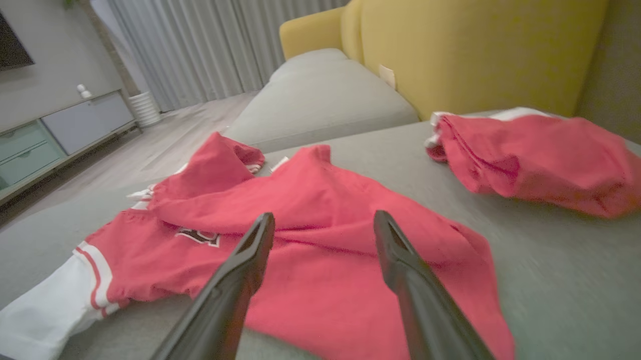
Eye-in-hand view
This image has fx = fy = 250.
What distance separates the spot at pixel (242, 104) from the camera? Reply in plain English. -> Around 288 centimeters.
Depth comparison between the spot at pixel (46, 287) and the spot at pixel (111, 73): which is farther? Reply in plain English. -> I'd go with the spot at pixel (111, 73).
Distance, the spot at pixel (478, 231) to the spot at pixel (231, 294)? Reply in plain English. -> Best guess: 19 centimeters.
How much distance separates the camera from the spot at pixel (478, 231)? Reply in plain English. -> Looks like 19 centimeters.
